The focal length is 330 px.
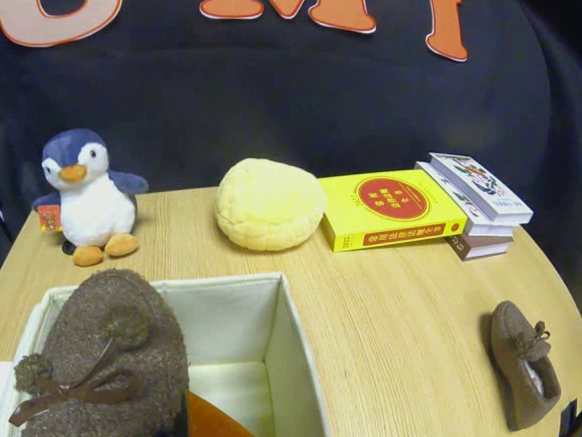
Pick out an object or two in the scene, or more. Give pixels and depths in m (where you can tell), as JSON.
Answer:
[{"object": "table", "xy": [401, 338], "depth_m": 0.391}, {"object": "open storage box", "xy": [291, 357]}, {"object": "brown shoe", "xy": [107, 368]}]

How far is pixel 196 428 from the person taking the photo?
3.55 inches

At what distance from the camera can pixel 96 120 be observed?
574 mm

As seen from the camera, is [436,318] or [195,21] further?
[195,21]

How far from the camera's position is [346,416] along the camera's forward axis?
0.290 metres

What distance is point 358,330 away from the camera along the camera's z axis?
0.394 m

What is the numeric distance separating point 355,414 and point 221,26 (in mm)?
711

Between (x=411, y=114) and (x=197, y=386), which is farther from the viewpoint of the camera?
(x=411, y=114)

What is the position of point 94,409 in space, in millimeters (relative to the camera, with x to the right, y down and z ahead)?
(-62, 76, 78)

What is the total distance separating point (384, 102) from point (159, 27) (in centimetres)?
49.2

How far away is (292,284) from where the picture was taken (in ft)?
1.470

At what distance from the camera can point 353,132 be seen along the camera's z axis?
2.362 feet

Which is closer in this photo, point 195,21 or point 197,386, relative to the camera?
point 197,386

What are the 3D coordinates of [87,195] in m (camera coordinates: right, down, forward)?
(-0.280, -0.045, 0.394)

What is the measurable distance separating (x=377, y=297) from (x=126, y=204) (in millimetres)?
400

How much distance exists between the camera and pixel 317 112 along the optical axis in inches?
26.55

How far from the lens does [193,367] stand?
30.1cm

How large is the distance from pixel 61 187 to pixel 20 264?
0.185 metres
